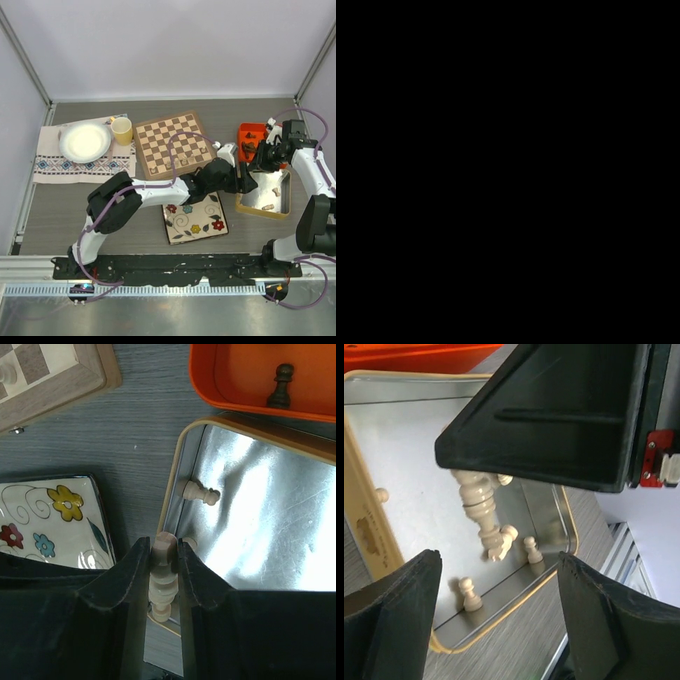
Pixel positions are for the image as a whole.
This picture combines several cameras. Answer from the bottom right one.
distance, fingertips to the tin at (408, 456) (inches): 5.4
